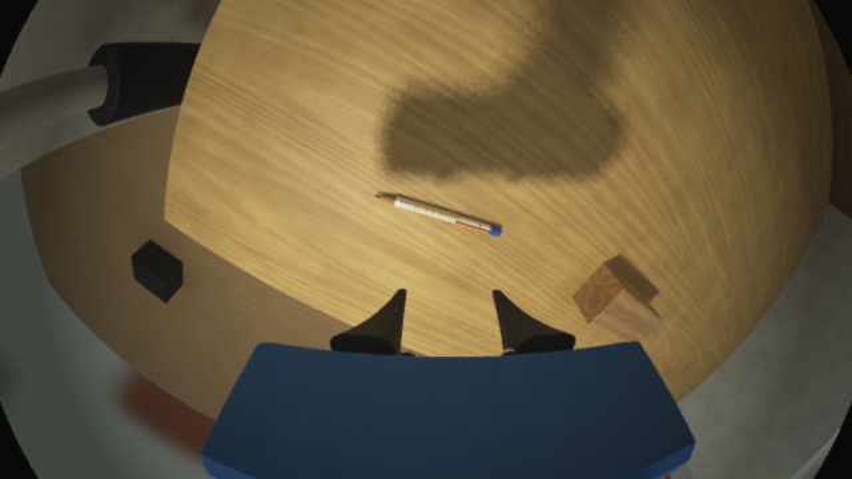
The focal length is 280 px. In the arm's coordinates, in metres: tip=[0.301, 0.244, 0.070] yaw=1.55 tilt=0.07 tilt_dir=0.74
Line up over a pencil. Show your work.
Pencil: pixel (442, 214)
Spot straight below the gripper: (438, 218)
Offset right in the image ≈ 0.003 m
Offset up in the image ≈ 0.004 m
Image right, in the arm's axes = (cos(yaw), sin(yaw)) = (cos(1.55), sin(1.55)) = (0.021, 1.000)
Image up, in the arm's axes = (-sin(yaw), cos(yaw)) = (-1.000, 0.021)
Move = offset right * image right + offset up * image up = 0.003 * (0.021, 1.000) + 0.004 * (-1.000, 0.021) = (-0.004, 0.003) m
Goal = tip + move = (0.301, 0.244) + (-0.004, 0.003) = (0.297, 0.247) m
Distance to move = sqrt((-0.004)^2 + 0.003^2) = 0.005 m
Already lined up (within 0.02 m)? 0.005 < 0.02, so yes
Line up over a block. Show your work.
Block: pixel (617, 306)
Spot straight below the gripper: (438, 218)
Offset right in the image ≈ 0.173 m
Offset up in the image ≈ -0.073 m
Image right, in the arm's axes = (cos(yaw), sin(yaw)) = (cos(1.55), sin(1.55)) = (0.021, 1.000)
Image up, in the arm's axes = (-sin(yaw), cos(yaw)) = (-1.000, 0.021)
Move = offset right * image right + offset up * image up = 0.173 * (0.021, 1.000) + (-0.073) * (-1.000, 0.021) = (0.077, 0.171) m
Goal = tip + move = (0.301, 0.244) + (0.077, 0.171) = (0.378, 0.415) m
Distance to move = sqrt(0.077^2 + 0.171^2) = 0.188 m
Already lined up (within 0.02 m)? 0.188 >= 0.02, so no
